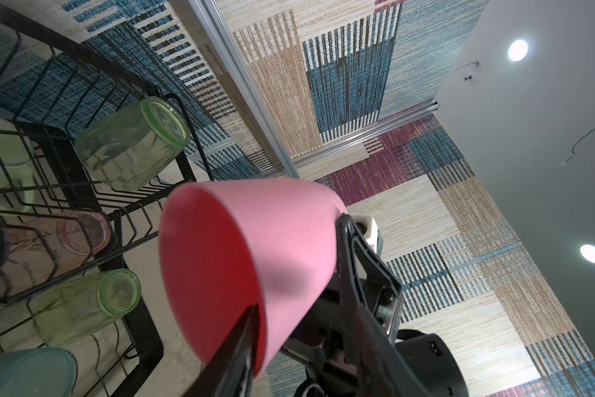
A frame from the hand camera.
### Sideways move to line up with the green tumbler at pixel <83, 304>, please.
Left: 295 mm.

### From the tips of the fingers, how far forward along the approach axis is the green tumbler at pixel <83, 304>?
About 136 mm.

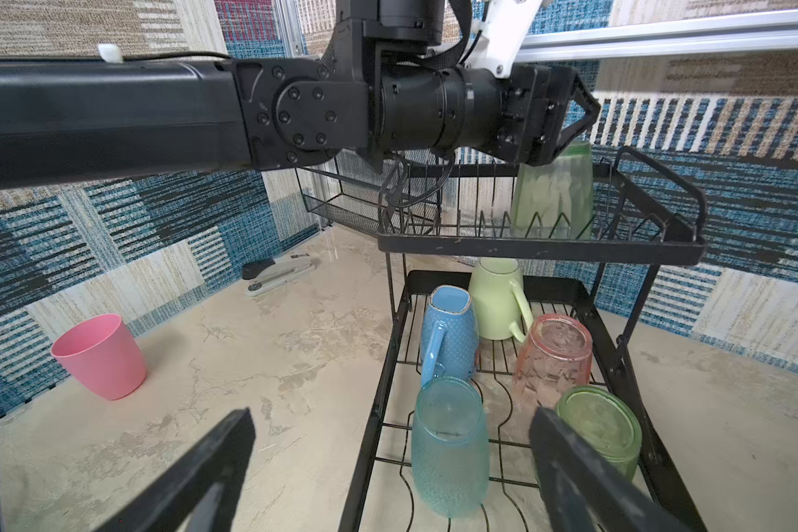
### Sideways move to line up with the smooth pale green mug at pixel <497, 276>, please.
Right: 148 mm.

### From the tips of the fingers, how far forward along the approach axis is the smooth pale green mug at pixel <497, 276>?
About 317 mm.

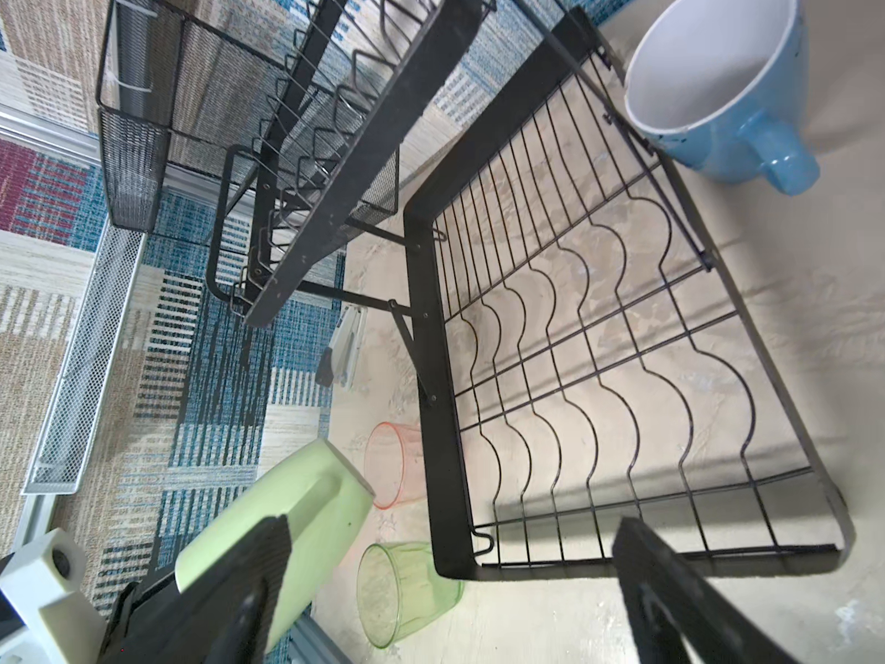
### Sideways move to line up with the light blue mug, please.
Right: 169 mm.

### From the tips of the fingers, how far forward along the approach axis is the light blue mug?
About 221 mm.

